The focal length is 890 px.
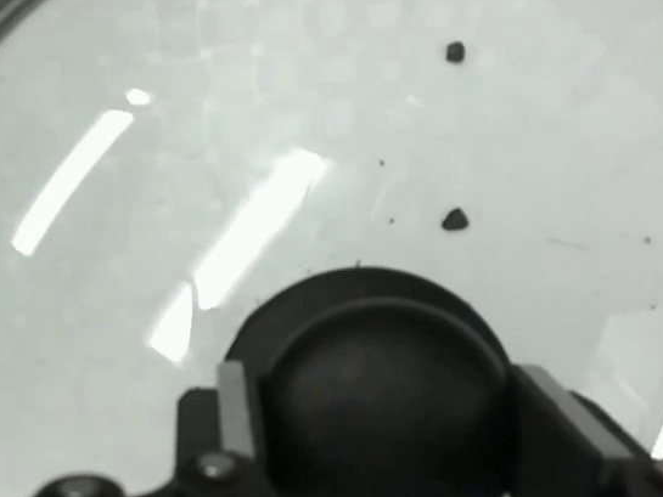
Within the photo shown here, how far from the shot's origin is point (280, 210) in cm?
21.2

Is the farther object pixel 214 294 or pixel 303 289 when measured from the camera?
pixel 214 294

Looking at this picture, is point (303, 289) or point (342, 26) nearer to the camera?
point (303, 289)

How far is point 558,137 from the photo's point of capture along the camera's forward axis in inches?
8.58

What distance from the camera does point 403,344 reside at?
16.1 cm

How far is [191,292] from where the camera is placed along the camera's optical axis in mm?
208

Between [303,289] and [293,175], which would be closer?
[303,289]

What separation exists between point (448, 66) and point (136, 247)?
8.4 cm

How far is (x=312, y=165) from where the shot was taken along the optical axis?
0.700ft

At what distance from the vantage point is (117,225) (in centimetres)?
20.8

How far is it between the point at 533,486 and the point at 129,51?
13.3 cm

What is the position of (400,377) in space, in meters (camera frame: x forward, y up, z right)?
(0.159, -0.023, 0.012)

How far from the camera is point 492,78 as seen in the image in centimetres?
21.8

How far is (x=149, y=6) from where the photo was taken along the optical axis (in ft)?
0.698

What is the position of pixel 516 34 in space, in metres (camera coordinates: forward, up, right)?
(0.219, 0.049, 0.042)

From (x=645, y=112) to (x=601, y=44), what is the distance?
1.9 cm

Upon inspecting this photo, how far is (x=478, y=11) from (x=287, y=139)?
0.053m

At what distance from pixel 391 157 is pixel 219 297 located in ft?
0.170

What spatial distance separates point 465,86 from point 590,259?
49 mm

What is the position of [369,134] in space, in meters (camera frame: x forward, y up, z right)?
(0.215, 0.027, 0.008)

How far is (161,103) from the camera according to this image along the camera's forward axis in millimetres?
212
